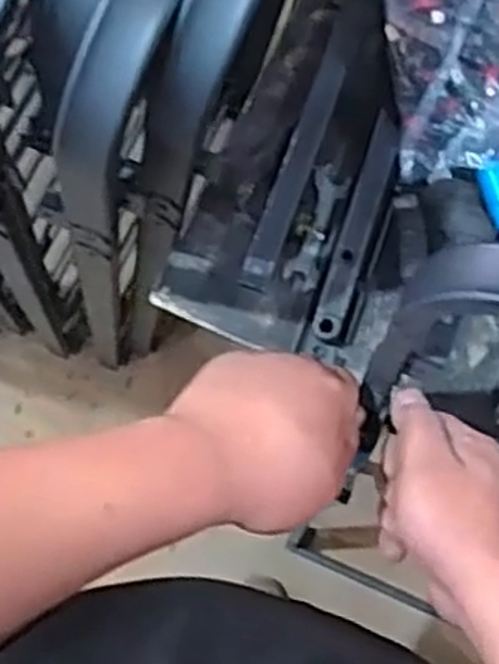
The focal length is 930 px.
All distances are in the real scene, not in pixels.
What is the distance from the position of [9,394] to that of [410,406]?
3.273 feet

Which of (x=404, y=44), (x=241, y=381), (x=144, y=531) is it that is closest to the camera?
(x=144, y=531)

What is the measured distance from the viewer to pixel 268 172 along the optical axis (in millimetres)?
675

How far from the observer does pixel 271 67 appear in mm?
723

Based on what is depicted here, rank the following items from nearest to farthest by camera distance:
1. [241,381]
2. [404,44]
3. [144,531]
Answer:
[144,531]
[241,381]
[404,44]

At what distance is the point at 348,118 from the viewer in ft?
2.337

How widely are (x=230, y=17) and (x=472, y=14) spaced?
0.913 ft

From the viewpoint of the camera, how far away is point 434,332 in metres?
0.481

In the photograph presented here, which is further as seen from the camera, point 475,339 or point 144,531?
point 475,339

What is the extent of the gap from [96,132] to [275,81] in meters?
0.318

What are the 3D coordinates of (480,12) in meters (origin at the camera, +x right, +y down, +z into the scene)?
(0.159, -0.221, 0.631)

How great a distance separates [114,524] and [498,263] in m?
0.200

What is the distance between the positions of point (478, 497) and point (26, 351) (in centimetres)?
104.1

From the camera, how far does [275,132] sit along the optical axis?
69.1cm

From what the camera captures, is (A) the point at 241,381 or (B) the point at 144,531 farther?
(A) the point at 241,381

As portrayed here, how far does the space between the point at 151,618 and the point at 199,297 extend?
1.084ft

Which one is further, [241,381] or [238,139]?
[238,139]

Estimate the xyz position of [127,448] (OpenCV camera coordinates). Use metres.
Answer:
(-0.053, 0.051, 0.416)

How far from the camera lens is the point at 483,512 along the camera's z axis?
18.71 inches

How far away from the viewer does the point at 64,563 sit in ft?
1.279

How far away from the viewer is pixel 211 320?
0.687 m

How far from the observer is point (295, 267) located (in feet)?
2.265

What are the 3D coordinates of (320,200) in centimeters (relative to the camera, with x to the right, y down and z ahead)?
(5.4, -9.9, 69.6)
